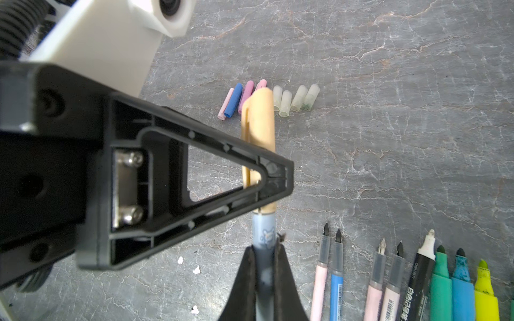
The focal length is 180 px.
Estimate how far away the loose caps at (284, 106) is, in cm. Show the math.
True size ≈ 4.0 cm
Opposite edges: (283, 116), (288, 90)
Size in the image = √((288 - 283)² + (116 - 90)²) = 26 px
Distance = focal length · true size / size in the image = 180 · 4.0 / 26 = 27.7 cm
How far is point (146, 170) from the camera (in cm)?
8.2
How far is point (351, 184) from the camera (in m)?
0.226
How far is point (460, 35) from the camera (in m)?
0.250
